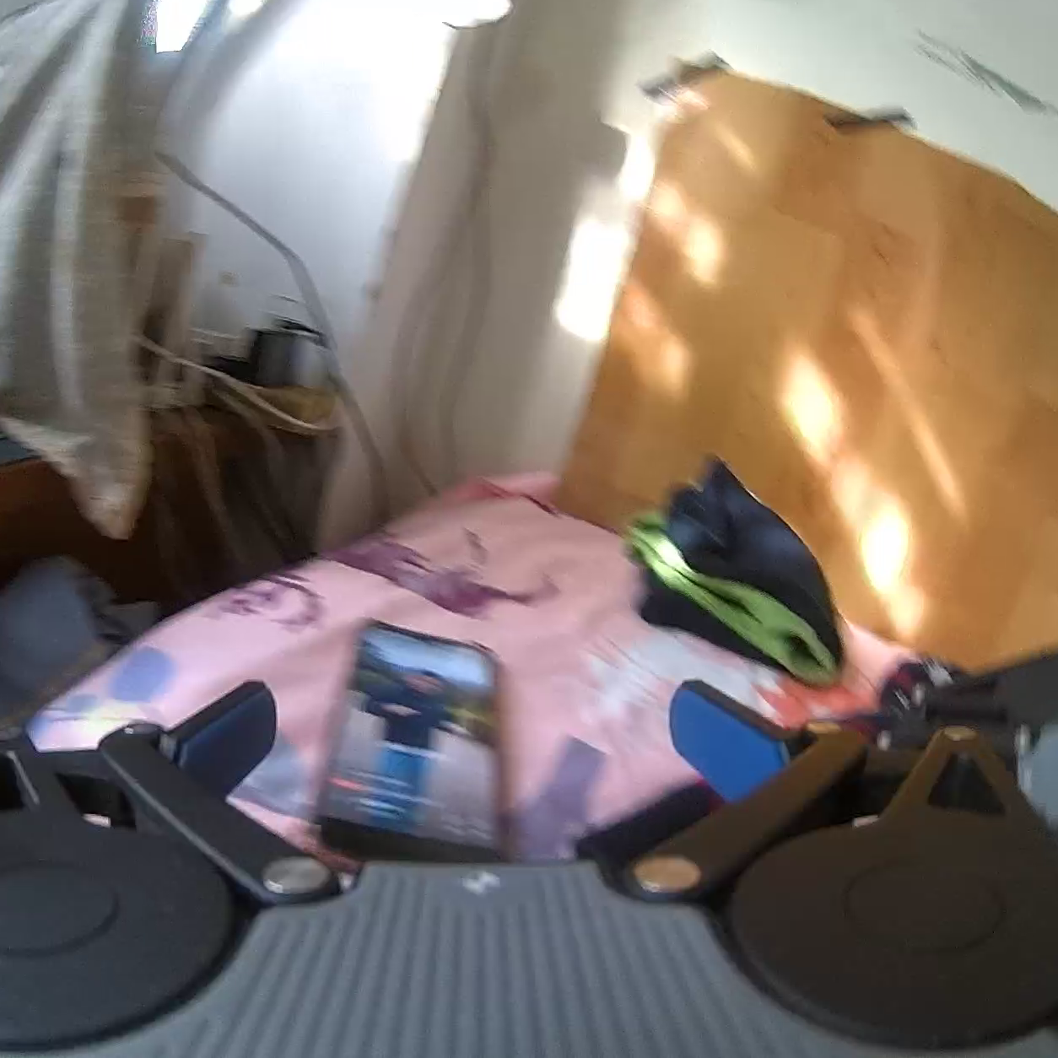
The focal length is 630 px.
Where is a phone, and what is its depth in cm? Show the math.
Location: (416, 738)
Endpoints: (333, 727), (504, 770)
Size in pixels = √((504 - 333)² + (770 - 727)²) = 176 px
Actual size ≈ 7.5 cm
Distance from the camera = focal length × actual size / size in pixels = 630 × 7.5 / 176 = 26.8 cm
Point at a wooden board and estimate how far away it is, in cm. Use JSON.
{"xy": [888, 342], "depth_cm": 55.1}
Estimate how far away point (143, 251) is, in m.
0.387
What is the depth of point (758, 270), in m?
0.584
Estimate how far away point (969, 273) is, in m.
0.488
